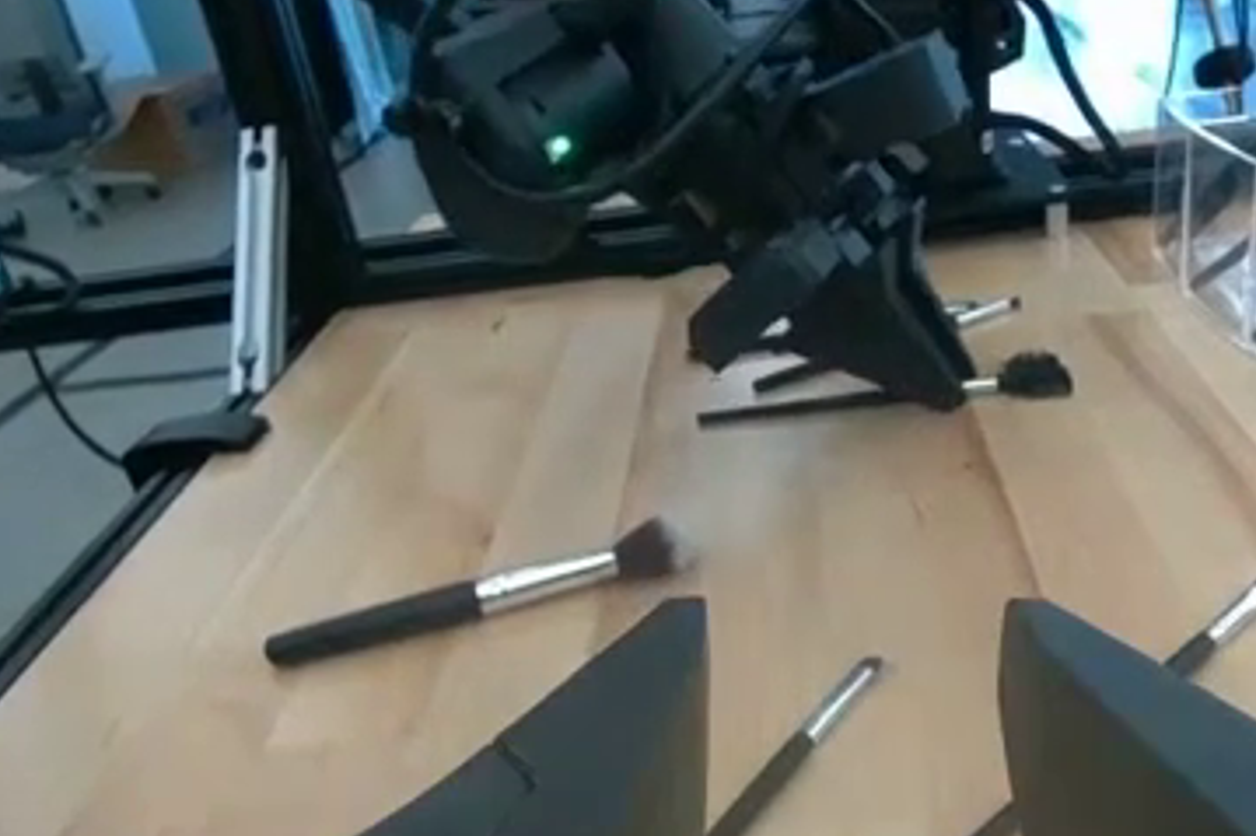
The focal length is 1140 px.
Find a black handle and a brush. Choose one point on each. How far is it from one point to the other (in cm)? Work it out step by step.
Black handle: at (442, 606), depth ≈ 36.4 cm
Brush: at (645, 554), depth ≈ 37.8 cm
Gap in the image plane ≈ 6.6 cm
Depth gap = 37.8 − 36.4 = 1.4 cm
Total distance = √(gap in the image plane² + depth gap²) = √(6.6² + 1.4²) = 6.7 cm
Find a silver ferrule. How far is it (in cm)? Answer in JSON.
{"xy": [855, 680], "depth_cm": 31.8}
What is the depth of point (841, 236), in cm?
41.2
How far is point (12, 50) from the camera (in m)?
3.778
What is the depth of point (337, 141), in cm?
62.7
